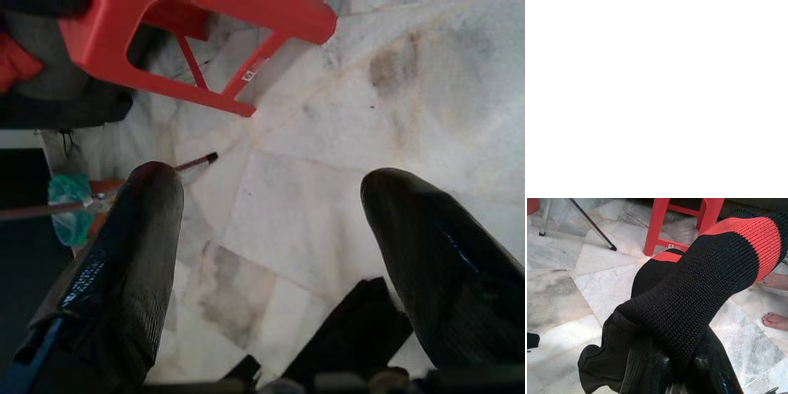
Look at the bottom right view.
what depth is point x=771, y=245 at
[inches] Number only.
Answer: 2.8
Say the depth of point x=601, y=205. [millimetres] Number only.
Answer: 1116
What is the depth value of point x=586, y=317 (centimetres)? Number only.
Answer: 74.7
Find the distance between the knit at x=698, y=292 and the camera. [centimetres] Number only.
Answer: 5.9
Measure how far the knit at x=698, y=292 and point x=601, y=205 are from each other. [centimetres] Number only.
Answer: 128.8
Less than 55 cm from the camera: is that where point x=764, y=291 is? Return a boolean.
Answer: False
